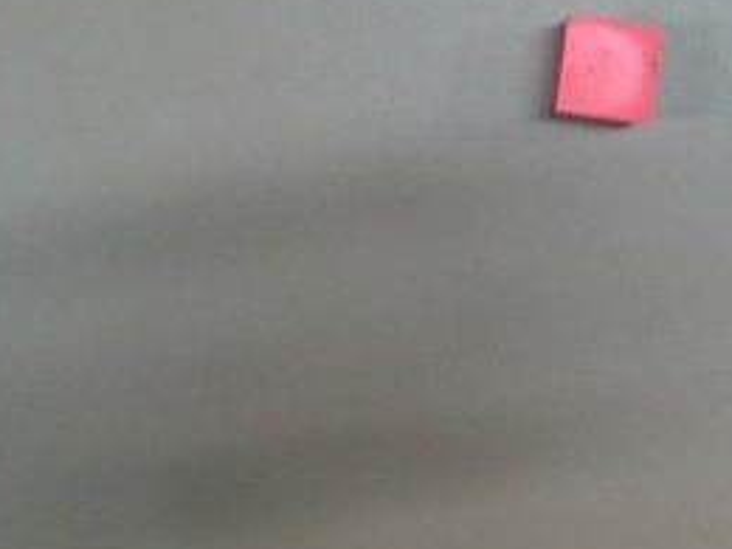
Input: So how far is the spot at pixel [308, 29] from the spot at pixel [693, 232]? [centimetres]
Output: 17.2
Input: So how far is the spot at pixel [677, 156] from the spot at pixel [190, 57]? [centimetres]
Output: 19.4
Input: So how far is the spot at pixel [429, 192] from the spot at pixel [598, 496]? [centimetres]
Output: 14.8
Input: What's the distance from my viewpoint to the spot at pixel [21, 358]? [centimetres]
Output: 47.8
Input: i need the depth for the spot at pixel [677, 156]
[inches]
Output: 16.9
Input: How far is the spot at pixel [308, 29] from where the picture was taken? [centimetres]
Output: 44.1
